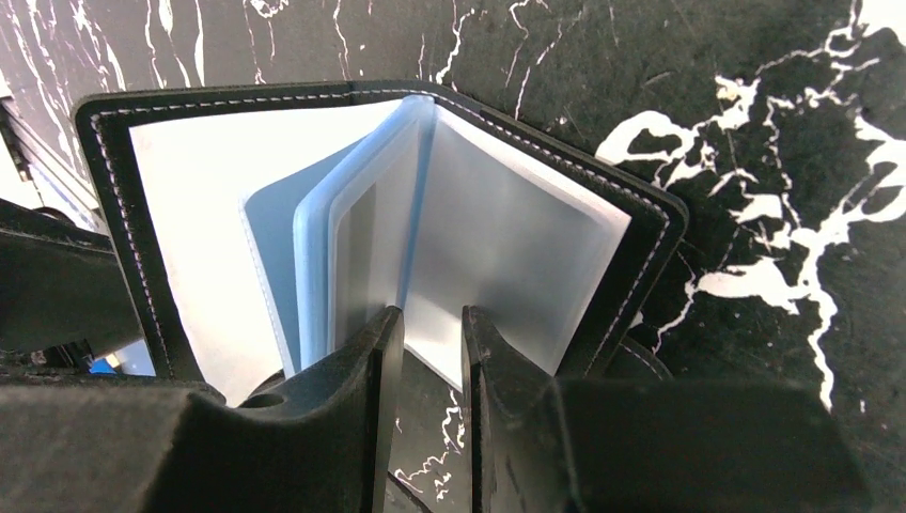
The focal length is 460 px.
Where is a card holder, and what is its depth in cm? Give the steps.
Position in the image: (331, 114)
Edge pixels: (117, 250), (686, 216)
Size in pixels = √((686 − 117)² + (250 − 216)²) = 570 px
Physical size ≈ 13.4 cm
Distance from the camera = focal length × physical size / size in pixels = 460 × 13.4 / 570 = 10.8 cm
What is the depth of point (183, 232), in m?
0.114
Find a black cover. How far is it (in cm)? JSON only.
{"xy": [108, 112], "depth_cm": 9.6}
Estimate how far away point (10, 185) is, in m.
0.531
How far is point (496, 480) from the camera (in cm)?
5.8
